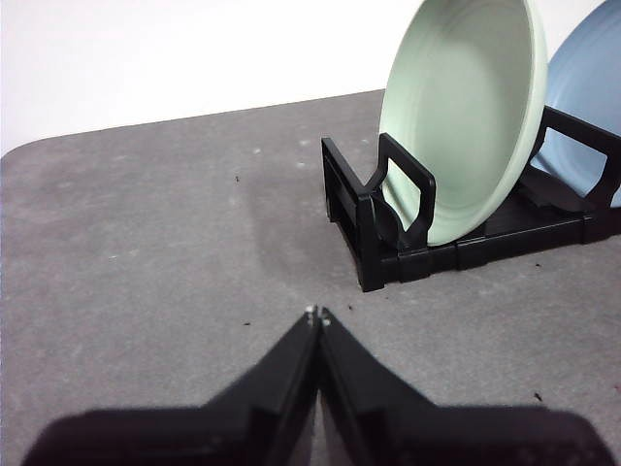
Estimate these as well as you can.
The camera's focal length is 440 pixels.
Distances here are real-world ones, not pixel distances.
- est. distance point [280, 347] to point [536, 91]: 217 mm
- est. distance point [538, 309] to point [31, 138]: 755 mm
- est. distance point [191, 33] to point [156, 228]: 389 mm
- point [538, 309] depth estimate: 291 mm
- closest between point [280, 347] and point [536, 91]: point [280, 347]
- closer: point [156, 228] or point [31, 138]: point [156, 228]
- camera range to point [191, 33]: 674 mm
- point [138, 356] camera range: 288 mm
